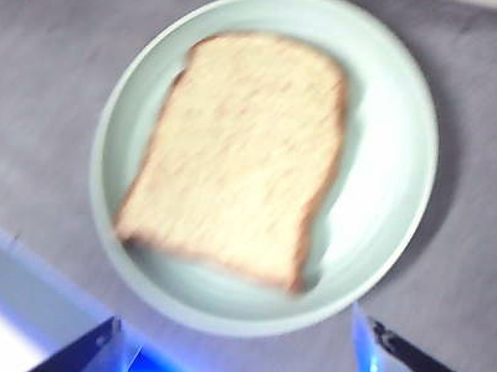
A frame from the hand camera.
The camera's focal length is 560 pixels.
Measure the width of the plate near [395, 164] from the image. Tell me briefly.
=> The plate near [395, 164] is approximately 202 mm in width.
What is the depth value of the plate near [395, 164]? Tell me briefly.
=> The plate near [395, 164] lies at roughly 302 mm from the camera.
